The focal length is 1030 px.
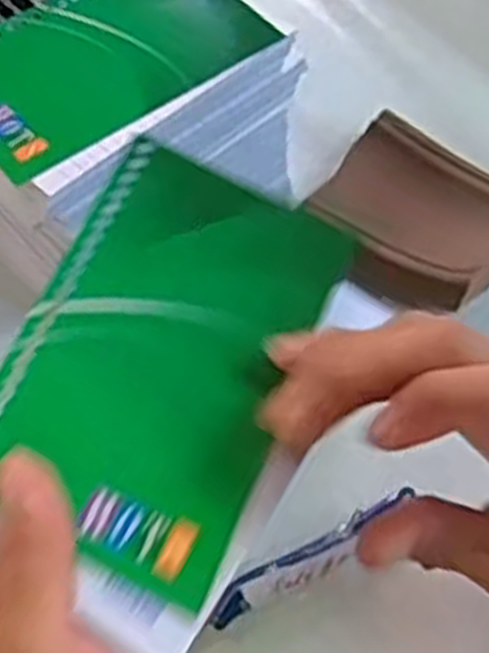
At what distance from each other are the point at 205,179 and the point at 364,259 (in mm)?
154

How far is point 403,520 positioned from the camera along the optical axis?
28.9 cm

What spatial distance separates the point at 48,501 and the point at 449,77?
0.372 m

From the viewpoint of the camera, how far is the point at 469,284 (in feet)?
1.510

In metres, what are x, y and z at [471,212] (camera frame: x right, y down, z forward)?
(0.103, -0.053, 0.475)

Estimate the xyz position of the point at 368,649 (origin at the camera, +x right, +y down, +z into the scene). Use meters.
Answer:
(0.045, 0.119, 0.394)

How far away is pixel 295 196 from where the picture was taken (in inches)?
20.00

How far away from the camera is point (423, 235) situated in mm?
470

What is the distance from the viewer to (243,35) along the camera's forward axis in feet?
1.360

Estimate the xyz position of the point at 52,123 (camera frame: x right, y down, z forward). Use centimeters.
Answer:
(-7.5, -7.9, 39.1)

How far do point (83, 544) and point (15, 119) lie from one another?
0.608ft

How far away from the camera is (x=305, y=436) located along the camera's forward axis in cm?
27.8

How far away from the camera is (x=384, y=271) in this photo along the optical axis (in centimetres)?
46.4

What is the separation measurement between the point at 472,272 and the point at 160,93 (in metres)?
0.160

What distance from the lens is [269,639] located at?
0.389 m

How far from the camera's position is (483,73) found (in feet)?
1.832
